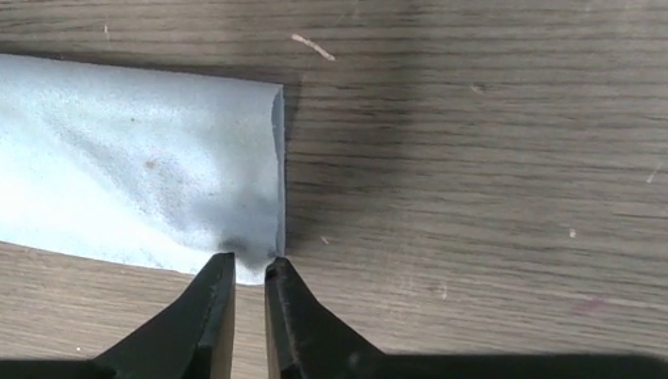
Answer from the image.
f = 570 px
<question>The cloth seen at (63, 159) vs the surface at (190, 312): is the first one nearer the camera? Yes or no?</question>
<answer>No.</answer>
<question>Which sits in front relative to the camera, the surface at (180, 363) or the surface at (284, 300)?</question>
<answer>surface at (180, 363)</answer>
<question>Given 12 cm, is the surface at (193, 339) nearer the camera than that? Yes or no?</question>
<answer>Yes.</answer>
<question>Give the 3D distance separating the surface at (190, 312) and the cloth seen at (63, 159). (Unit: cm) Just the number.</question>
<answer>6.9</answer>
